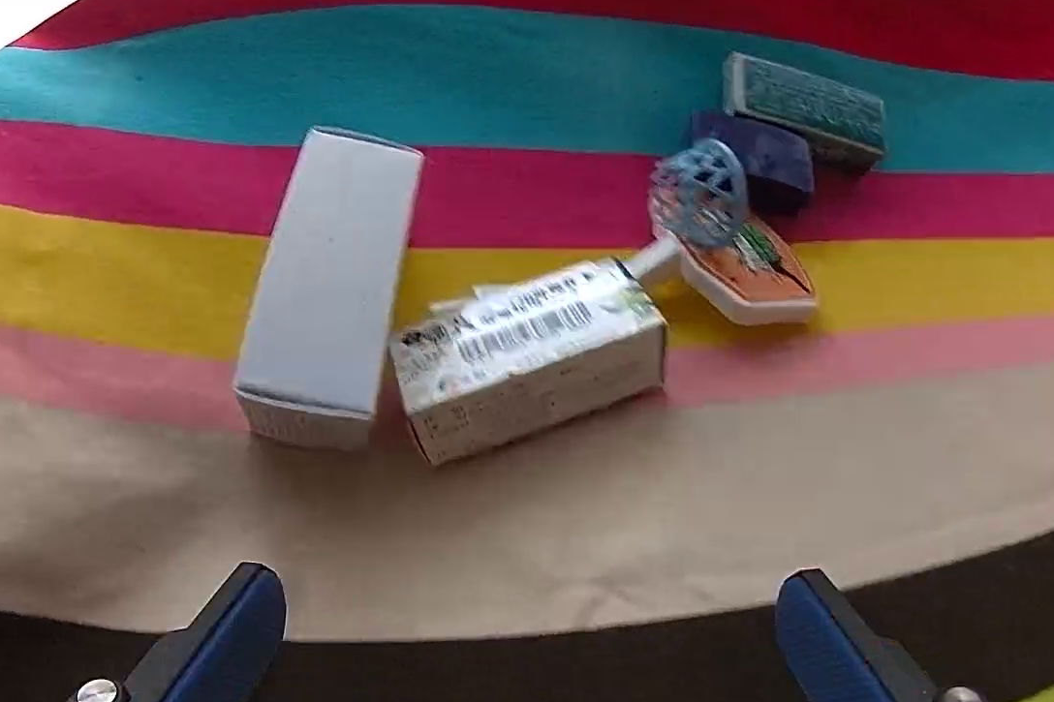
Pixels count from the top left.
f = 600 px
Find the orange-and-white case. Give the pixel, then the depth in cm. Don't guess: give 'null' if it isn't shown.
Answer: [753, 280], 17 cm
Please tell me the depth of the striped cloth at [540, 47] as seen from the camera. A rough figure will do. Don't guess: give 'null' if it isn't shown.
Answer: That's 21 cm.
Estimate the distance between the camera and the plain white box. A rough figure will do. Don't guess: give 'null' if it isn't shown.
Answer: Estimated at 15 cm.
